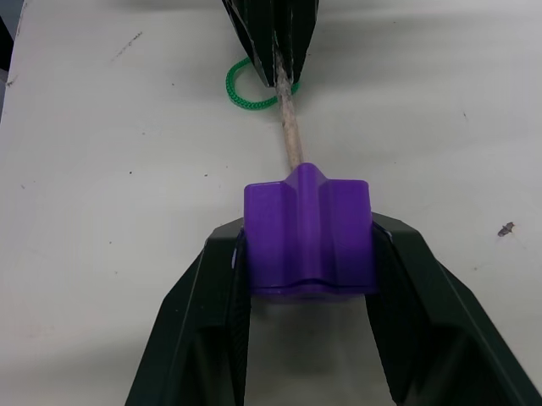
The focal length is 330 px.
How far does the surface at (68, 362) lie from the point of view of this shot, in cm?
~8.3 cm.
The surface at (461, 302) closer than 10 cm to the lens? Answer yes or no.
Yes.
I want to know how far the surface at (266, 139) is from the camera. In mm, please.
~114 mm.
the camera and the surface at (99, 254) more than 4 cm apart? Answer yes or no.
Yes.
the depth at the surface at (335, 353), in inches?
~3.4 in.
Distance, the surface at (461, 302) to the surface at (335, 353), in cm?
~3.9 cm.
